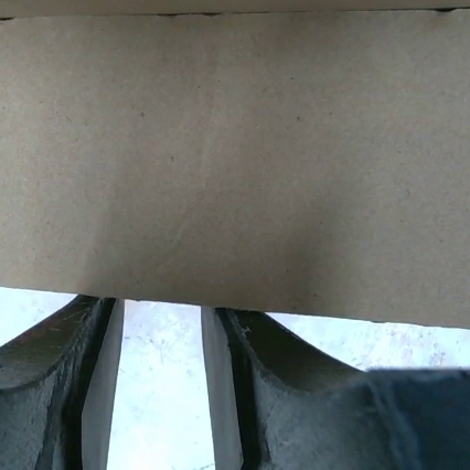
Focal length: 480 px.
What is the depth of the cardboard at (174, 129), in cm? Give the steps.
Physical size ≈ 6.0 cm
Edge pixels: (174, 17), (174, 300)
Apparent size = 300 − 17 = 283 px
Distance from the camera = focal length × physical size ÷ apparent size = 480 × 6.0 ÷ 283 = 10.2 cm
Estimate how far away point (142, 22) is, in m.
0.099
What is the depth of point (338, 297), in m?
0.097
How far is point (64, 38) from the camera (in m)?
0.101
